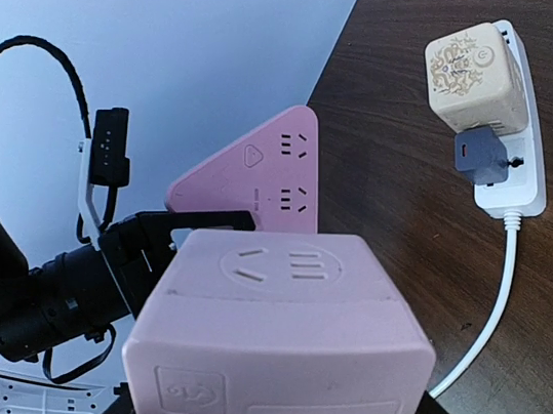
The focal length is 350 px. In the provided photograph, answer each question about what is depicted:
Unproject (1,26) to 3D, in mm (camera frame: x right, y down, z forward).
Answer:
(-343, -224, 297)

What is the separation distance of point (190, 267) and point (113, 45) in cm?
41.5

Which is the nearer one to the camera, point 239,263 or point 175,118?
point 239,263

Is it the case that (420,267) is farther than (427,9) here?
No

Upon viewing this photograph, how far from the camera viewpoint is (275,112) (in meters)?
0.50

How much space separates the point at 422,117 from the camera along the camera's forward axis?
12.29 inches

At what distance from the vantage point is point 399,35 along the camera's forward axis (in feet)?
1.17

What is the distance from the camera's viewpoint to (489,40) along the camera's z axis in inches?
6.61

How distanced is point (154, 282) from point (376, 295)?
0.522 ft

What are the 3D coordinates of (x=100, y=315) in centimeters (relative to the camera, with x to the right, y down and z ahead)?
(-11.4, 7.1, 19.9)

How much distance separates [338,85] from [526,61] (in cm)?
25.2

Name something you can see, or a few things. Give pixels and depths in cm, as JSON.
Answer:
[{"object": "adapter", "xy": [261, 172], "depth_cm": 25.1}]

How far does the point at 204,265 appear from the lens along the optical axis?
81 millimetres

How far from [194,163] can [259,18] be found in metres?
0.23

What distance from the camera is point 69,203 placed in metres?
0.44

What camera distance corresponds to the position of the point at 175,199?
0.738 ft

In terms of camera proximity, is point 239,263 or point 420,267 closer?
point 239,263

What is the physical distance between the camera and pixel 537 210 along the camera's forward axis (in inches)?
7.76
